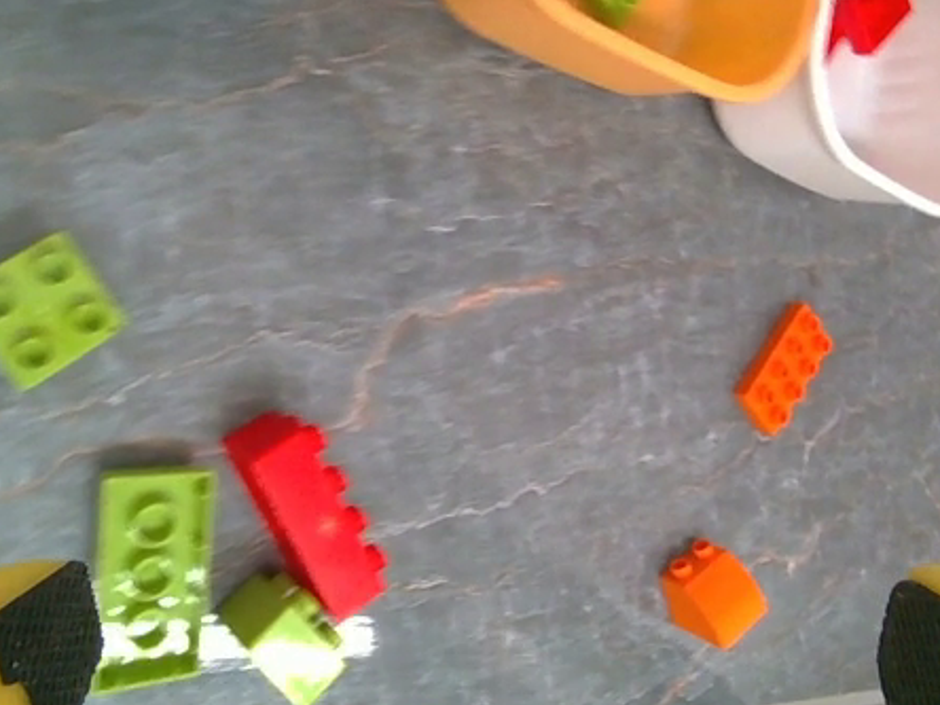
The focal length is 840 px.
Which of these two is closer to the gripper's fingertips: the white tub near [896, 123] or the glossy orange brick near [773, 386]? -> The glossy orange brick.
The orange tub near [722, 26]: which way does the white tub near [896, 123] have to move to get there, right or left? -> Left.
To decrease the distance from the orange tub near [722, 26], which vertical direction in the image should the gripper take? -> Up.
